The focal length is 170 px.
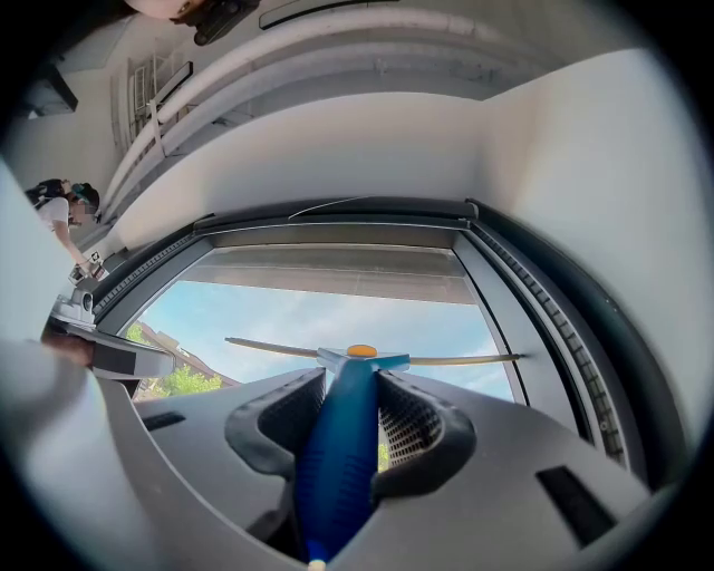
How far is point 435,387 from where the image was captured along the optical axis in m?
0.07

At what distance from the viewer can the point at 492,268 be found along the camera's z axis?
0.694 ft

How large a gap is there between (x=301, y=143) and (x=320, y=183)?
12.0cm

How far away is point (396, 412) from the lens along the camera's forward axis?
0.267 ft

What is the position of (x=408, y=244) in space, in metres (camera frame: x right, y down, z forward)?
(0.138, -0.110, 0.387)

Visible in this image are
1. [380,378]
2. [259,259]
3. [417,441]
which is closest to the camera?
[417,441]

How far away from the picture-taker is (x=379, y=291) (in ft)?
1.29

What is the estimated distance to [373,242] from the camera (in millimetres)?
402

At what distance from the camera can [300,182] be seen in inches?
16.18

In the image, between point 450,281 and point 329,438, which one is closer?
point 329,438

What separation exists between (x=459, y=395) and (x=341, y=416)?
61mm

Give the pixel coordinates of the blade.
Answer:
[368,356]

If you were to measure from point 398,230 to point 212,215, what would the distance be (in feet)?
2.23

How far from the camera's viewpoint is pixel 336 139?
1.084 feet

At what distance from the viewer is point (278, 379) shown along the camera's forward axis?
0.08 m

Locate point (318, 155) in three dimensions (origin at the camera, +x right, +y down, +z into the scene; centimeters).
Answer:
(-8.6, -34.7, 36.0)

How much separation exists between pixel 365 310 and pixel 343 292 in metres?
0.08

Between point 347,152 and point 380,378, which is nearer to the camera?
point 380,378
